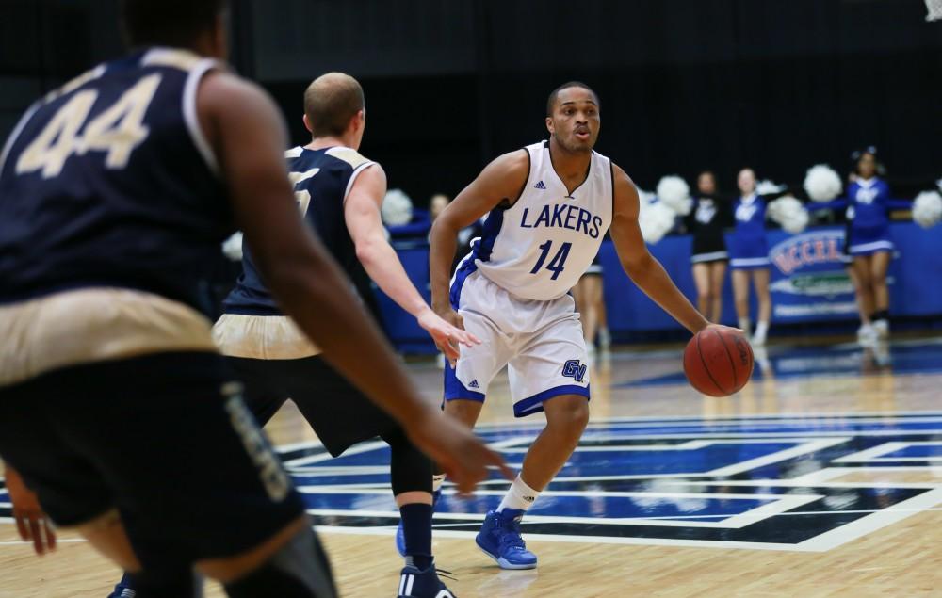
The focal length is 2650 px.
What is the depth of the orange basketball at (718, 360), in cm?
1035.9
